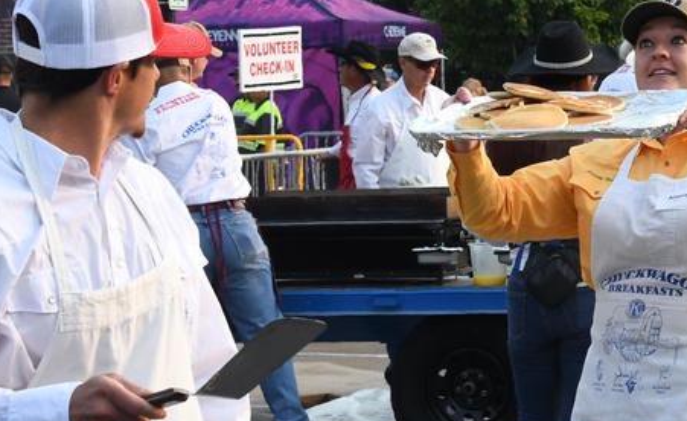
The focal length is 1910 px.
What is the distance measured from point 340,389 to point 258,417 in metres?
1.20

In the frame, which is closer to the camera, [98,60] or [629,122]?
[98,60]

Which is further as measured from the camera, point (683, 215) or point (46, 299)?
point (683, 215)

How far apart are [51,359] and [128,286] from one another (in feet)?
0.62

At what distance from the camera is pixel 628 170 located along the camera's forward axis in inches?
197

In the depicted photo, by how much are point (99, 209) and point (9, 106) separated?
6.78 meters

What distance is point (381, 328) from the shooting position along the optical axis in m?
9.55

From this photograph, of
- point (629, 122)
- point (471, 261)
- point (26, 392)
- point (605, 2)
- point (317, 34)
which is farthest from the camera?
point (605, 2)

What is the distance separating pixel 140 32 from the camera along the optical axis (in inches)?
129

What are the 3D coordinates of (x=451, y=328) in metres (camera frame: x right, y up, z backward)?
(0.53, -0.58, -9.37)

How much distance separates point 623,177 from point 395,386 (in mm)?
4660

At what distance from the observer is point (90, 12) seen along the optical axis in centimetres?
322

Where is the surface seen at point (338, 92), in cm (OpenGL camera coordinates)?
(-6, 148, -2401)

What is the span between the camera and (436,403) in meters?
9.50

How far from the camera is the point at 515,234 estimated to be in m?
5.21

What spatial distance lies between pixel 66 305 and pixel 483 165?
2.08 metres

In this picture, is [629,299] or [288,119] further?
[288,119]

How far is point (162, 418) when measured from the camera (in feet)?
9.73

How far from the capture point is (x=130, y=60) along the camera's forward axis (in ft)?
10.7

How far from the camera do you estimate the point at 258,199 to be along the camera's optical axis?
9.90 meters

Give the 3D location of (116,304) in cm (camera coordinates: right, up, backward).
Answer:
(-38, -16, -322)

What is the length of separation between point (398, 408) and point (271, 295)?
916 mm

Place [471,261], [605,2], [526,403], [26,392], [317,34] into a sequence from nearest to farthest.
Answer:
1. [26,392]
2. [526,403]
3. [471,261]
4. [317,34]
5. [605,2]
